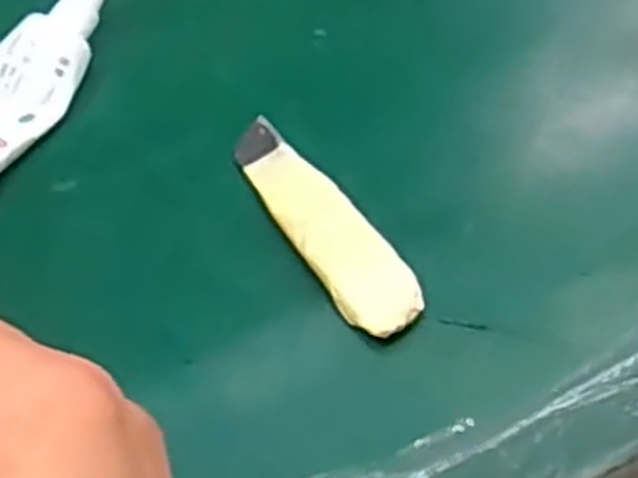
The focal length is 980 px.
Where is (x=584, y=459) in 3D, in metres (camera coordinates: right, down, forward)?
(0.070, 0.058, 0.249)

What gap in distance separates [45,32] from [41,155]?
0.154 ft

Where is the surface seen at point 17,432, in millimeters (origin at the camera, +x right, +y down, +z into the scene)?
(-53, 35, 176)

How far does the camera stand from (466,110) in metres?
0.595

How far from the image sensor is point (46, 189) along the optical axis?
0.332 m

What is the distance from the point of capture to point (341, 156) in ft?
2.049

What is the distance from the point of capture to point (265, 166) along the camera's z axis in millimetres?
331

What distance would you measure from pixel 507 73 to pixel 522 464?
37.6 centimetres

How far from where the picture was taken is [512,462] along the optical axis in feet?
0.805

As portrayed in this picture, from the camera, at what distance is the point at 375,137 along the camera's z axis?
2.026 ft

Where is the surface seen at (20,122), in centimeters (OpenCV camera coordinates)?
(-10.0, -3.9, 34.5)

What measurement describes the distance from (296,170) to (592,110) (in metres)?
0.280

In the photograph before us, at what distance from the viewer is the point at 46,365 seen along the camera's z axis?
18.4 cm

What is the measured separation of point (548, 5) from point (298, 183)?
0.306m

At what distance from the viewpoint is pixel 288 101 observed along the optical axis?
625mm

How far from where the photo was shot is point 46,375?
18.3cm
